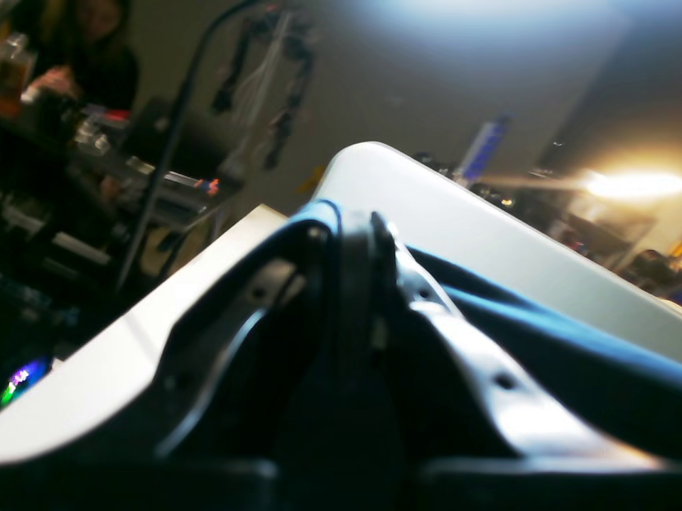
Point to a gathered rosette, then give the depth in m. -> No gathered rosette in view, so I can't say.
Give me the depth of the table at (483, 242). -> Approximately 0.68 meters
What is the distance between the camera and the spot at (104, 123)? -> Approximately 1.26 meters
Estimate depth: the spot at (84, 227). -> Approximately 1.45 meters
